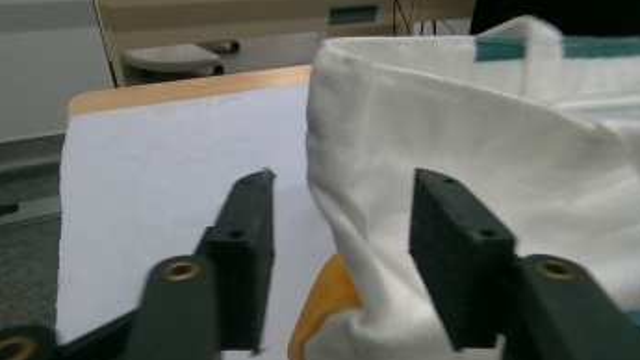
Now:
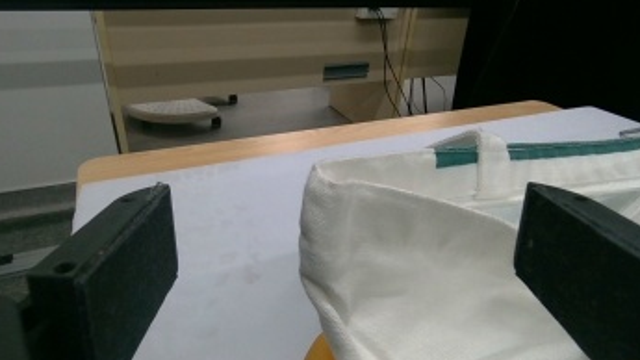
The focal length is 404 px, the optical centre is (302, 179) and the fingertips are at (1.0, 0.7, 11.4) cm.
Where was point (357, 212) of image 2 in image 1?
[376, 105]
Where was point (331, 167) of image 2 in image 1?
[345, 48]
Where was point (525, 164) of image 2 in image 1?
[580, 64]
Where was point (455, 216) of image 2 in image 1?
[496, 108]
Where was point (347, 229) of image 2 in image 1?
[365, 126]
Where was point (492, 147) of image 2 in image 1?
[543, 40]
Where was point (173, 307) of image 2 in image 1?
[171, 237]
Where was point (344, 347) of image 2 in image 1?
[363, 268]
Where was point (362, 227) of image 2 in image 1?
[382, 125]
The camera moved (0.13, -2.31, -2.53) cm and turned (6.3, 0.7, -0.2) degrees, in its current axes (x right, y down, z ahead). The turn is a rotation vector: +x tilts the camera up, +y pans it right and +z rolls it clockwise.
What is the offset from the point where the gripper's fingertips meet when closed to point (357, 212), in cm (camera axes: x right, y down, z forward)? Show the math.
In image 1: (376, 105)
Lens distortion: small
Corrected for the turn = (376, 105) rotated by (-6.3, -0.7, 0.2) degrees = (370, 151)
Shift in y = 151 - 212 = -61 px
Pixels from centre = 151 - 179 = -28 px
Depth = (focal length * move down - pixels from centre * move ahead) / shift = (404 * (-2.31) - (-28) * (-2.53)) / (-61) = (-933.24 - 70.84) / (-61) = -1004.08 / (-61) = 16.5 cm
Right of the camera = (x - centre x) * depth / focal length = (357 - 302) * 16.5 / 404 = 2.2 cm
Down from the camera = (y - centre y) * depth / focal length = (212 - 179) * 16.5 / 404 = 1.3 cm
Offset = (right, down, depth) - fingertips = (2.2, 1.3, 16.5) - (1.0, 0.7, 11.4) = (1.2, 0.6, 5.1) cm
Between the fingers? no
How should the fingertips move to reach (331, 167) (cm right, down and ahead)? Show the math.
In image 1: (345, 48)
Lens distortion: small
Corrected for the turn = (345, 48) rotated by (-6.3, -0.7, 0.2) degrees = (339, 96)
Shift in y = 96 - 167 = -71 px
Pixels from centre = 96 - 179 = -83 px
Depth = (focal length * move down - pixels from centre * move ahead) / shift = (404 * (-2.31) - (-83) * (-2.53)) / (-71) = (-933.24 - 209.99) / (-71) = -1143.23 / (-71) = 16.1 cm
Right of the camera = (x - centre x) * depth / focal length = (331 - 302) * 16.1 / 404 = 1.2 cm
Down from the camera = (y - centre y) * depth / focal length = (167 - 179) * 16.1 / 404 = -0.5 cm
Offset = (right, down, depth) - fingertips = (1.2, -0.5, 16.1) - (1.0, 0.7, 11.4) = (0.2, -1.2, 4.7) cm
Between the fingers? no
